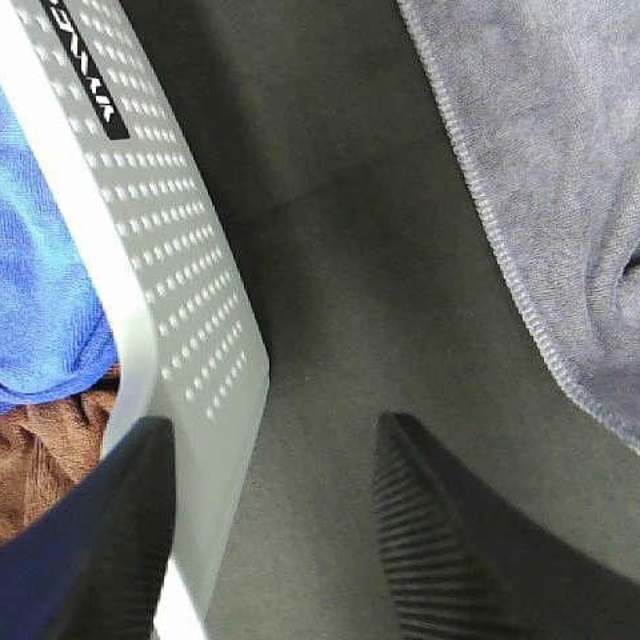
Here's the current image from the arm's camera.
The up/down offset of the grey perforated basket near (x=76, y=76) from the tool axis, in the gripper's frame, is 0.063 m up.
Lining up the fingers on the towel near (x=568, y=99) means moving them 0.128 m right and 0.049 m up.
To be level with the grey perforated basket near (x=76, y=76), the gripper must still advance 0.090 m.
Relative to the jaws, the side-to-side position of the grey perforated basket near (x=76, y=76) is 0.052 m left.
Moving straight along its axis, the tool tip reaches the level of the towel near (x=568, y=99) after 0.186 m.
